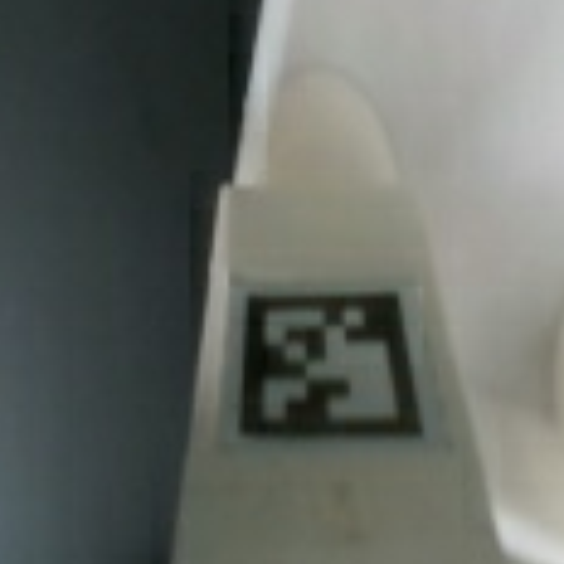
| estimated depth of the post seen at [328, 376] | 8.6 cm |
| camera range to the spot at [333, 143] | 15.0 cm |
| true distance the post seen at [328, 376] to the spot at [99, 211] | 9.0 cm |
| direct distance the spot at [172, 294]–the spot at [483, 522] | 10.4 cm |
| the spot at [172, 294] depth value | 16.7 cm |
| the spot at [279, 85] depth (from camera) | 15.1 cm |
| camera-to-spot at [99, 211] distance | 16.2 cm |
